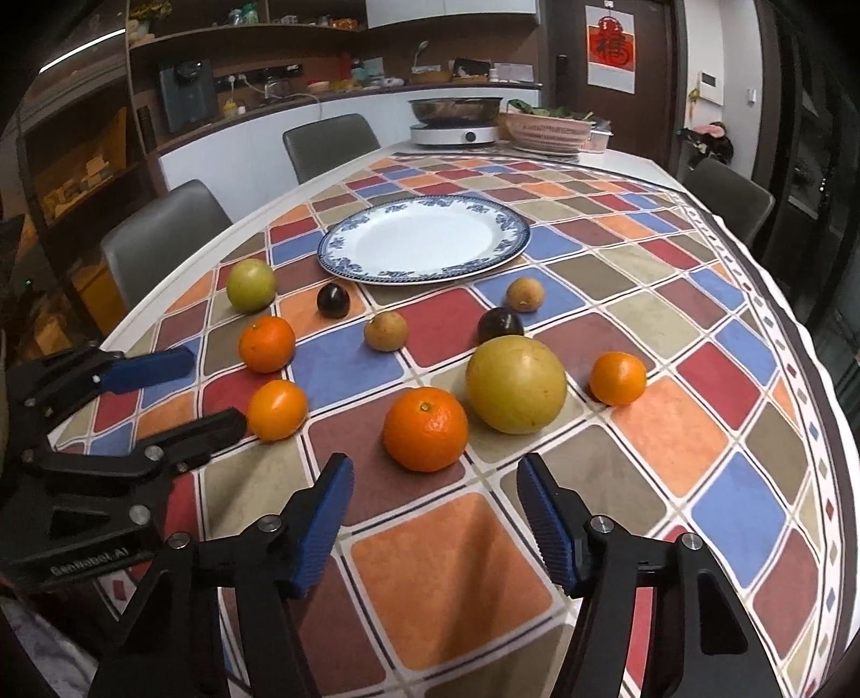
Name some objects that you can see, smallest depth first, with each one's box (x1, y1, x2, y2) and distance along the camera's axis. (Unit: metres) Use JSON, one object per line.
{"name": "orange citrus fruit", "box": [383, 387, 468, 472], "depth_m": 0.139}
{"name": "yellow-green round fruit", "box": [465, 335, 567, 434], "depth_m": 0.141}
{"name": "orange citrus fruit", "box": [589, 352, 647, 406], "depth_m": 0.159}
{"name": "orange citrus fruit", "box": [246, 380, 308, 442], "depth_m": 0.161}
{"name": "orange citrus fruit", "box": [238, 316, 296, 373], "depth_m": 0.194}
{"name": "dark purple round fruit", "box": [478, 307, 524, 344], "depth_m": 0.195}
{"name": "small brown round fruit", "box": [363, 311, 408, 352], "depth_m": 0.200}
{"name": "small brown round fruit", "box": [506, 277, 545, 312], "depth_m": 0.220}
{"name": "dark purple round fruit", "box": [317, 282, 350, 319], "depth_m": 0.235}
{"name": "yellow-green round fruit", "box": [226, 259, 276, 314], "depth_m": 0.245}
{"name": "blue and white plate", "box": [318, 195, 530, 285], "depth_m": 0.323}
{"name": "pink plastic basket", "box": [505, 112, 592, 154], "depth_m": 0.598}
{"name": "frying pan", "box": [410, 97, 502, 128], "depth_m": 0.652}
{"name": "white electric stove", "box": [411, 125, 499, 147], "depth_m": 0.711}
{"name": "gray chair", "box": [283, 114, 380, 184], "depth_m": 0.775}

